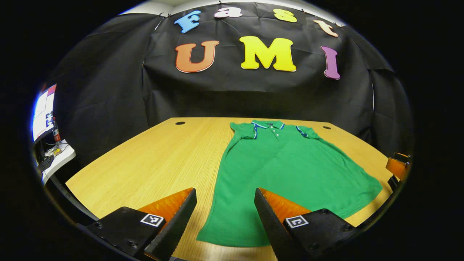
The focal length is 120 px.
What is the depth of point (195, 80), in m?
0.64
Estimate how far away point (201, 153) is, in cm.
31.7
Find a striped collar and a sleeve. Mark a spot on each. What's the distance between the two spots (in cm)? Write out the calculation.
Striped collar: pixel (263, 124), depth ≈ 50.6 cm
Sleeve: pixel (244, 129), depth ≈ 47.4 cm
Difference in the image plane ≈ 9.5 cm
Depth difference = 50.6 - 47.4 = 3.2 cm
Distance = √(difference in the image plane² + depth difference²) = √(9.5² + 3.2²) = 10.0 cm
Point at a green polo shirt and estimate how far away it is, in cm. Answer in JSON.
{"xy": [279, 158], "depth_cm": 27.6}
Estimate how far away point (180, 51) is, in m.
0.56
